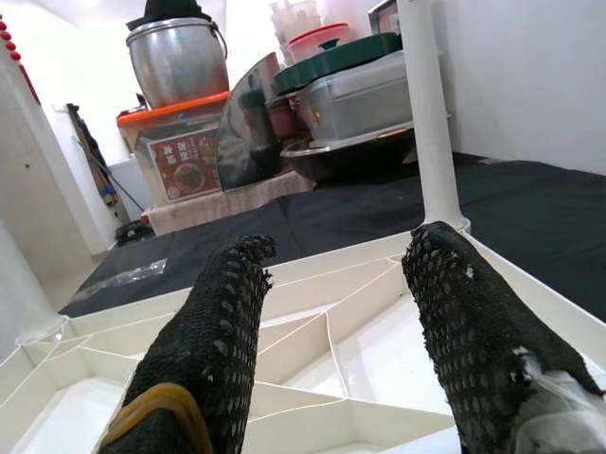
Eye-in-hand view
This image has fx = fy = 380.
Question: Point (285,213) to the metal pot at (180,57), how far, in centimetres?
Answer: 61.1 cm

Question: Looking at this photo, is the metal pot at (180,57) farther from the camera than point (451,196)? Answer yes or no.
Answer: yes

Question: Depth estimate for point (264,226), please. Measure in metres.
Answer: 0.675 m

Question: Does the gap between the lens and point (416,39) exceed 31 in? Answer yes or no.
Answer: no

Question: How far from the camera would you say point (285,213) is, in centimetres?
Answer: 71.6 cm

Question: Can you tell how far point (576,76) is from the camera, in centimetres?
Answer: 51.2 cm

